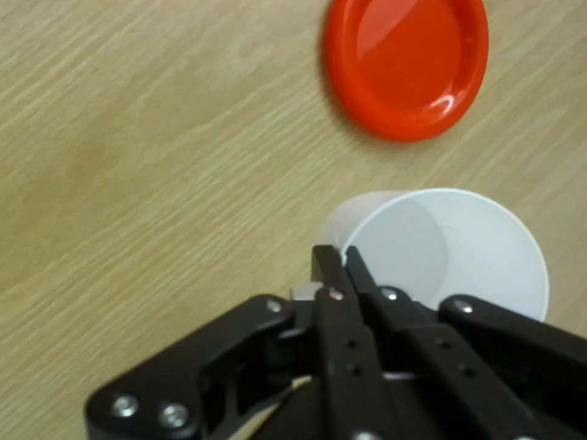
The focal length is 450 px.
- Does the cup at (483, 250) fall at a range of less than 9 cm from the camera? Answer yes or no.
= No
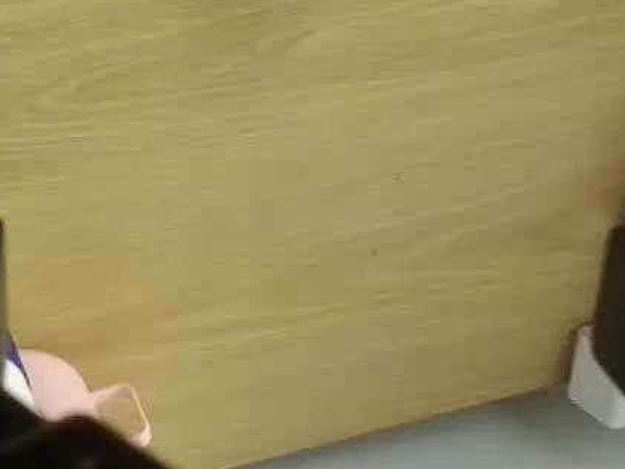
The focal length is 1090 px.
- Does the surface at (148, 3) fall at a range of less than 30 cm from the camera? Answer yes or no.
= No
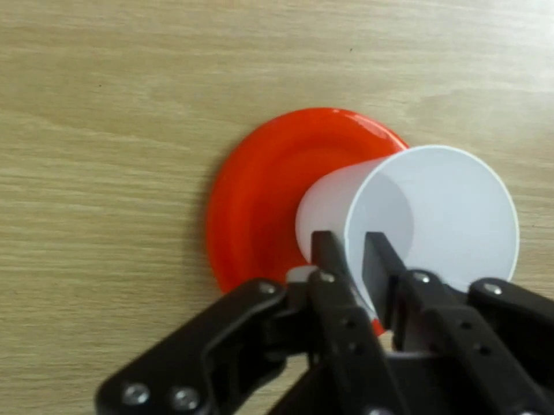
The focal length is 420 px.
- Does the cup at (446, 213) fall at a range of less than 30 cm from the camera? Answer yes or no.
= Yes
